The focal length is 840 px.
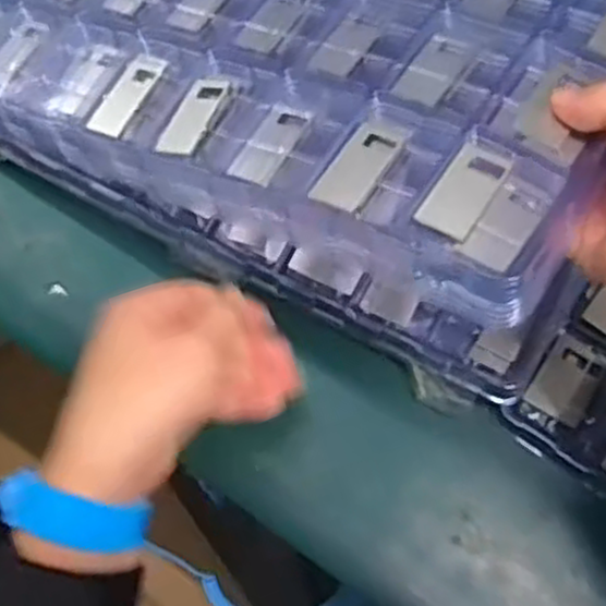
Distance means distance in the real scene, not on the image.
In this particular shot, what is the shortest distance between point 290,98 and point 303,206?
0.069 m

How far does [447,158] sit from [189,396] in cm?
15.0

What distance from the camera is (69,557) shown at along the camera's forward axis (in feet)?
1.086

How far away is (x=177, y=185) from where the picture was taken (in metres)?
0.376

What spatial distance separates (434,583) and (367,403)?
0.101 meters

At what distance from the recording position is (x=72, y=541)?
0.329 metres

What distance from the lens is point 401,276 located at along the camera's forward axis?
12.41 inches

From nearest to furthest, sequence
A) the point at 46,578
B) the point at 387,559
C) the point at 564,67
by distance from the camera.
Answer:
1. the point at 46,578
2. the point at 564,67
3. the point at 387,559

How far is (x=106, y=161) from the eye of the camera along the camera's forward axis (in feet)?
1.317

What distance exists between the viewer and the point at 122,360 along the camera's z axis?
0.358 meters

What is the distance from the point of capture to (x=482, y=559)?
44.5cm

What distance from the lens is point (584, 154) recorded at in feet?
1.118

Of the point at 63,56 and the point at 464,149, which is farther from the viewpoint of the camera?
the point at 63,56

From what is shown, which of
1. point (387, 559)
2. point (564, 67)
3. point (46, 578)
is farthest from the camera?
point (387, 559)

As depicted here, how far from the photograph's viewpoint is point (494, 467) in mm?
455

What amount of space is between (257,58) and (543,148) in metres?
0.146

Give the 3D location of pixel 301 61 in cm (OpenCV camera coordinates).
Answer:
(-0.1, -11.4, 39.4)

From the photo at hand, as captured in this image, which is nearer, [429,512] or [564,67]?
[564,67]

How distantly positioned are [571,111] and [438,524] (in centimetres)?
22.9

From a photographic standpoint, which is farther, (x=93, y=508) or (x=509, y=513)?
(x=509, y=513)

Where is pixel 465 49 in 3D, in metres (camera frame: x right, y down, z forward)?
(0.074, -0.115, 0.378)

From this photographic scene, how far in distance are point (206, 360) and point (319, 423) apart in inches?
4.50

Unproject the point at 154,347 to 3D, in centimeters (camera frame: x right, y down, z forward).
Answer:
(-6.4, 1.9, 36.2)
